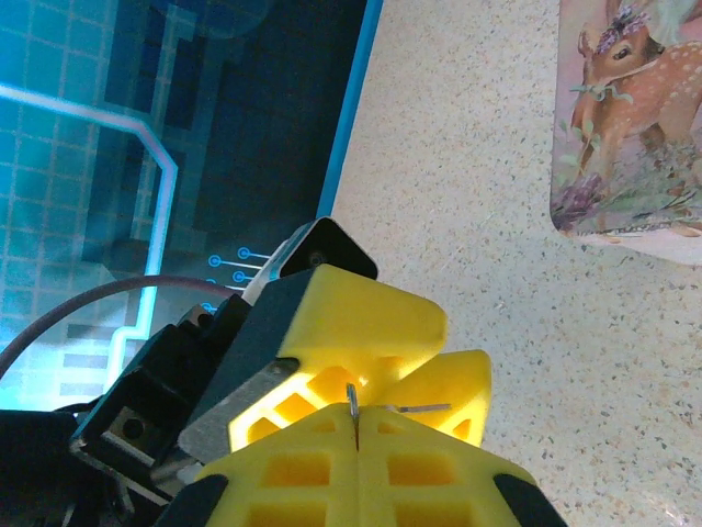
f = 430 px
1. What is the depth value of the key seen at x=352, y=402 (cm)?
Approximately 9.2 centimetres
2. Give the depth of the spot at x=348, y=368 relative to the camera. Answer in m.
Approximately 0.103 metres
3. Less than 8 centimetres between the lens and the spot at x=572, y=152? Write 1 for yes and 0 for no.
0
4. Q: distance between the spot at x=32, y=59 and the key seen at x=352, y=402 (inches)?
Approximately 23.8 inches
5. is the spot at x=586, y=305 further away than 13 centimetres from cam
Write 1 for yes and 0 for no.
1
